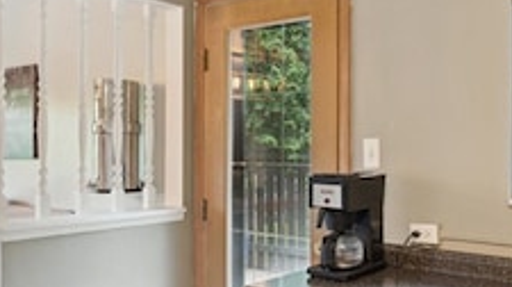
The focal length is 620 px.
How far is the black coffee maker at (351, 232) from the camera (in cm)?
233.2
